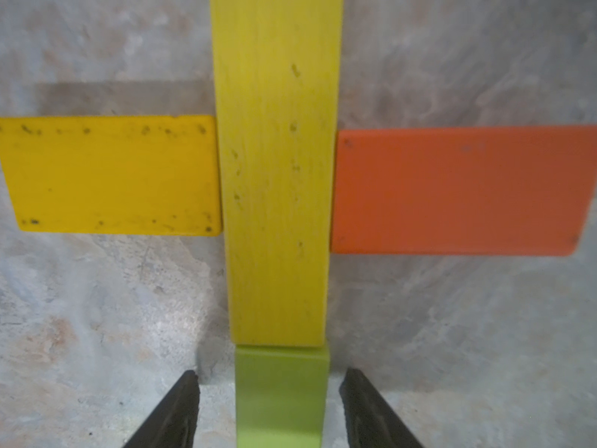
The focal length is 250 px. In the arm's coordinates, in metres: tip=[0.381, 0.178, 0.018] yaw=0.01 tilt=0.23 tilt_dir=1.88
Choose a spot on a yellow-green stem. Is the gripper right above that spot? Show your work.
Yellow-green stem: at (282, 396)
Going straight down, the gripper lands at: (272, 380)
Gap right in the picture ≈ 0.004 m
Gap up in the picture ≈ 0.008 m, after correcting for the viewing angle (in raw pixels, the point is below the landing spot)
Picture right, in the arm's axes = (cos(yaw), sin(yaw)) = (cos(0.01), sin(0.01)) = (1.000, 0.010)
Picture up, in the arm's axes = (-sin(yaw), cos(yaw)) = (-0.010, 1.000)
Move = gap right × picture right + gap up × picture up = 0.004 × (1.000, 0.010) + 0.008 × (-0.010, 1.000) = (0.004, 0.008) m
New position = tip + move = (0.381, 0.178) + (0.004, 0.008) = (0.385, 0.186) m
Length of the move = √(0.004² + 0.008²) = 0.009 m
Lined up (within 0.02 m)? 0.009 < 0.02, so yes
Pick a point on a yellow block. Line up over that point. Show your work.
Yellow block: at (109, 174)
Going straight down, the gripper lands at: (272, 380)
Gap right in the picture ≈ -0.043 m
Gap up in the picture ≈ 0.070 m
Picture right, in the arm's axes = (cos(yaw), sin(yaw)) = (cos(0.01), sin(0.01)) = (1.000, 0.010)
Picture up, in the arm's axes = (-sin(yaw), cos(yaw)) = (-0.010, 1.000)
Move = gap right × picture right + gap up × picture up = -0.043 × (1.000, 0.010) + 0.070 × (-0.010, 1.000) = (-0.044, 0.070) m
New position = tip + move = (0.381, 0.178) + (-0.044, 0.070) = (0.337, 0.248) m
Length of the move = √((-0.044)² + 0.070²) = 0.083 m
Lined up to begin with (within 0.02 m)? 0.083 ≥ 0.02, so no
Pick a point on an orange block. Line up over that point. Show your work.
Orange block: at (462, 189)
Going straight down, the gripper lands at: (272, 380)
Gap right in the picture ≈ 0.048 m
Gap up in the picture ≈ 0.068 m
Picture right, in the arm's axes = (cos(yaw), sin(yaw)) = (cos(0.01), sin(0.01)) = (1.000, 0.010)
Picture up, in the arm's axes = (-sin(yaw), cos(yaw)) = (-0.010, 1.000)
Move = gap right × picture right + gap up × picture up = 0.048 × (1.000, 0.010) + 0.068 × (-0.010, 1.000) = (0.047, 0.068) m
New position = tip + move = (0.381, 0.178) + (0.047, 0.068) = (0.428, 0.246) m
Length of the move = √(0.047² + 0.068²) = 0.083 m
Lined up to begin with (within 0.02 m)? 0.083 ≥ 0.02, so no
